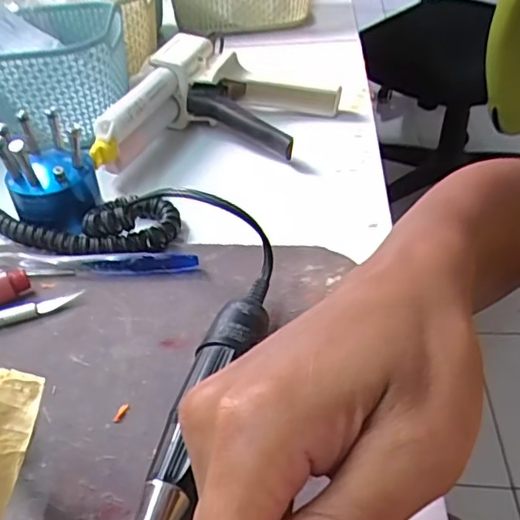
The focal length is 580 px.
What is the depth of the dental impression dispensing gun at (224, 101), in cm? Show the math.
Opposite edges: (95, 120), (340, 101)
Actual span ~ 19.0 cm
Span in pixels = sqrt((340 - 95)**2 + (120 - 101)**2) = 246 px
Distance = focal length * actual span / span in pixels = 580 * 19.0 / 246 = 44.8 cm
